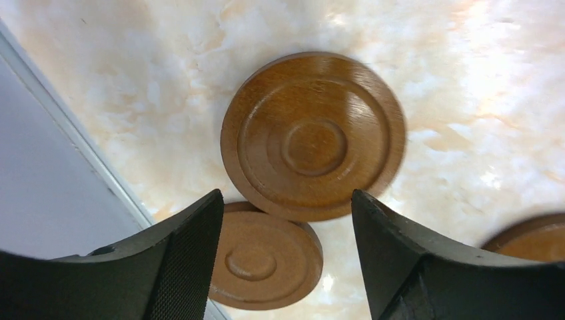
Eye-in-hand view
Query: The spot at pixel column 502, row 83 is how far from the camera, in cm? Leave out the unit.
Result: 15.9
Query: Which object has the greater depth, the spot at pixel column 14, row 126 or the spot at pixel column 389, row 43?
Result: spot at pixel column 14, row 126
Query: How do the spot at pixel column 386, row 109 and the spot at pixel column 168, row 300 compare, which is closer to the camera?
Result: spot at pixel column 168, row 300
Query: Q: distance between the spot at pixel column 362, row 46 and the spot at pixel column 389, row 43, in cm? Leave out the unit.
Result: 1.4
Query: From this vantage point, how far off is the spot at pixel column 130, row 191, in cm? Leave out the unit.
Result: 20.5
